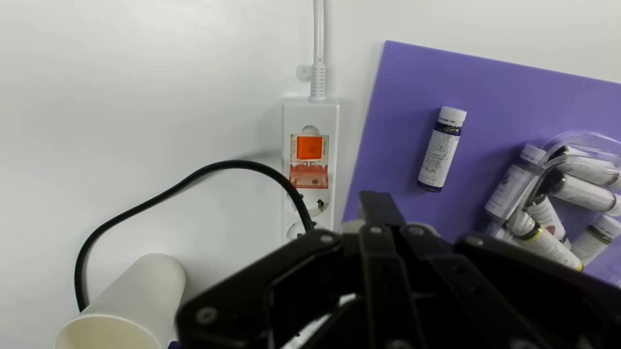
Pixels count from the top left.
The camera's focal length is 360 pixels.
Measure the straight-line distance from the square orange switch at x=309, y=147 to the white power strip at x=311, y=115. (in cm)
Answer: I get 2.8 cm.
What distance separates pixel x=587, y=160 from the camera, in cm?
Answer: 33.0 cm from the camera.
Now find how far pixel x=367, y=96 is from the raised red cover at x=309, y=176. (in cm)
Answer: Roughly 9.2 cm.
Is distance camera to the raised red cover at x=309, y=176 smaller than 60 cm? Return a boolean.
Answer: True
Can you tell how far the square orange switch at x=309, y=147 is from the camera, in cm?
Answer: Roughly 30.7 cm from the viewpoint.
